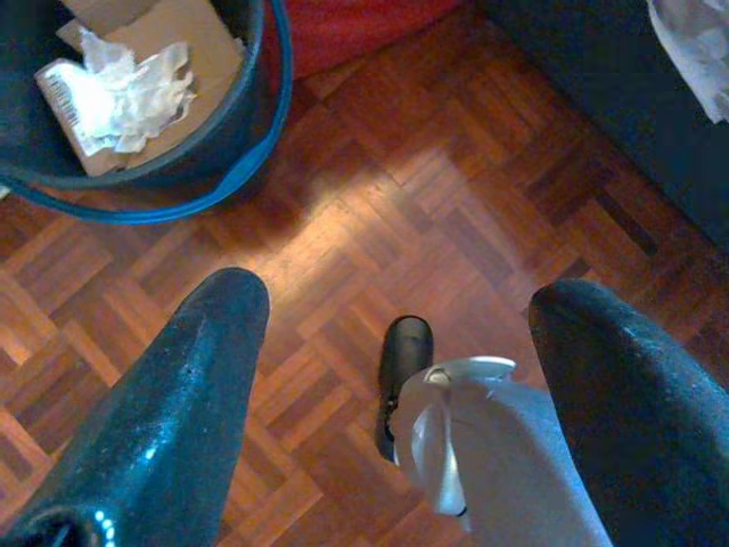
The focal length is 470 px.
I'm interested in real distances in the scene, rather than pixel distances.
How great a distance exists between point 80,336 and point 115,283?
8.7 cm

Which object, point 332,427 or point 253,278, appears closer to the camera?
point 253,278

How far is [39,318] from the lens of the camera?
62.6 cm

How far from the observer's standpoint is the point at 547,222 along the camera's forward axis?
0.658m

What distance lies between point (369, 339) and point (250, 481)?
0.827 ft

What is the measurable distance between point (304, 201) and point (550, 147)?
0.367 meters

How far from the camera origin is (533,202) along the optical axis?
2.164 ft

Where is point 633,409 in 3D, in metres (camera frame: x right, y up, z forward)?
(0.040, -0.020, 0.067)

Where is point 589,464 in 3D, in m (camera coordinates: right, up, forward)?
(0.039, -0.033, 0.079)

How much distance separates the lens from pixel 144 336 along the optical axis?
63.0 centimetres

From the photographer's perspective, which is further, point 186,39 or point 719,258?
point 719,258

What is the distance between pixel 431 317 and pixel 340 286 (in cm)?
13.5

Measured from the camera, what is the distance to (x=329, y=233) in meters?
0.647

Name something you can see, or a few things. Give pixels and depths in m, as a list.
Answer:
- parquet floor (377, 217): 0.651 m

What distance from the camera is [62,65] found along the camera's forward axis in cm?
47.0

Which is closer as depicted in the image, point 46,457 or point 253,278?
point 253,278

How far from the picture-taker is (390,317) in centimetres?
64.3

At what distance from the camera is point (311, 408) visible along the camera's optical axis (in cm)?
63.0
